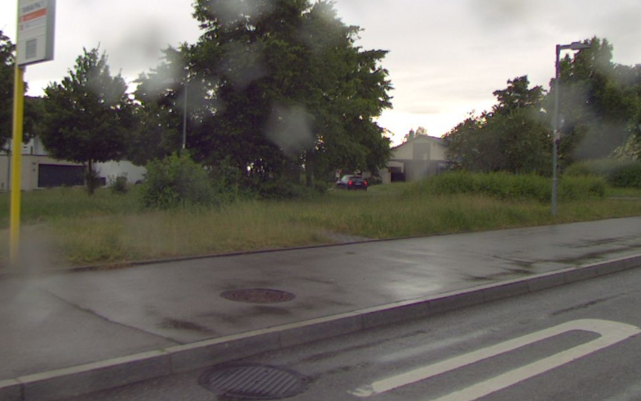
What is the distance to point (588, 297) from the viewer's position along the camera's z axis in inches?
338

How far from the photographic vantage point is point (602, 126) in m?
52.4

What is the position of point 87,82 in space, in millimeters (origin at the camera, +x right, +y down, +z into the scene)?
(-10876, -5305, 30229)

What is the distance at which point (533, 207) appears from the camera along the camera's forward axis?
18.4m

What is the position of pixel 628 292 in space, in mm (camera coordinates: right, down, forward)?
(3796, 1093, 9113)

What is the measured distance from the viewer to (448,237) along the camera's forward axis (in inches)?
522

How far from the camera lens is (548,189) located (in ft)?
70.6

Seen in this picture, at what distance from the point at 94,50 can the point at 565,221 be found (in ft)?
76.2

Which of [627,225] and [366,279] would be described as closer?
[366,279]

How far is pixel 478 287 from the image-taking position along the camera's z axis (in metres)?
7.98

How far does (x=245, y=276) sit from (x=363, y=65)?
2454cm

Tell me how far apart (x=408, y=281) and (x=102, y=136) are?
994 inches

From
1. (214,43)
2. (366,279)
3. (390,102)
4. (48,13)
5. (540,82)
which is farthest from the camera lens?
(540,82)

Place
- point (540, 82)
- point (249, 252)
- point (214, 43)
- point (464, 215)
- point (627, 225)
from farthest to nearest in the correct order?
point (540, 82) → point (214, 43) → point (627, 225) → point (464, 215) → point (249, 252)

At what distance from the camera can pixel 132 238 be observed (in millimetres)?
10062

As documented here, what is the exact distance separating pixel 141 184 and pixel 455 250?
7817mm

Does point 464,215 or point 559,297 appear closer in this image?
point 559,297

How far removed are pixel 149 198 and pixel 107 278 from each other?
8.11m

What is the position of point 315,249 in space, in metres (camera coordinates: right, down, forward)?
(-0.11, 0.75, 10.84)

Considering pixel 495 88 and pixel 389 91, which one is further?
pixel 495 88

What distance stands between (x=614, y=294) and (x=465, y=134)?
17.2 metres

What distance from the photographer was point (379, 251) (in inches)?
420

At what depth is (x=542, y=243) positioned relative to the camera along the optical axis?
1277 cm
